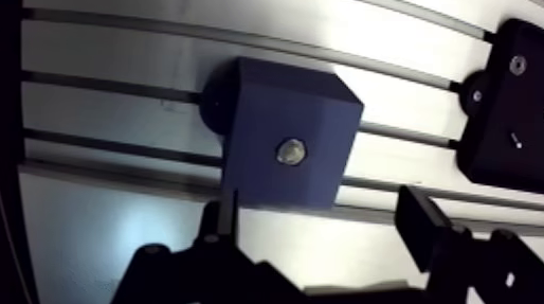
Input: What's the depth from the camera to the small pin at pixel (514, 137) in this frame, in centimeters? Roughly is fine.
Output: Around 33 cm.
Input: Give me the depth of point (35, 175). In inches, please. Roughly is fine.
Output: The depth is 12 in.
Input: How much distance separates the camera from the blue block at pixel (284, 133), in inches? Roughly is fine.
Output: Close to 9 in.
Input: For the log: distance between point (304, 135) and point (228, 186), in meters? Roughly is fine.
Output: Around 0.06 m, point to point.
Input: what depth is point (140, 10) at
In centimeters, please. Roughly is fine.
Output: It's about 26 cm away.
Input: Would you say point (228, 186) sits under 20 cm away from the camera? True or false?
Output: false
